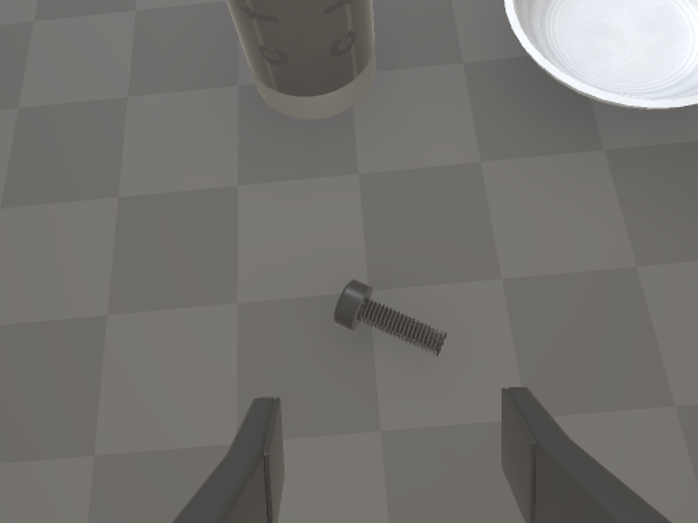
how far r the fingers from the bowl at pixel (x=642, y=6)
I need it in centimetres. approx. 19.8 cm
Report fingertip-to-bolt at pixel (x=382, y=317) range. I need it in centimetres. approx. 7.1 cm
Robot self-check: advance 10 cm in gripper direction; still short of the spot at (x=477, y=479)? no
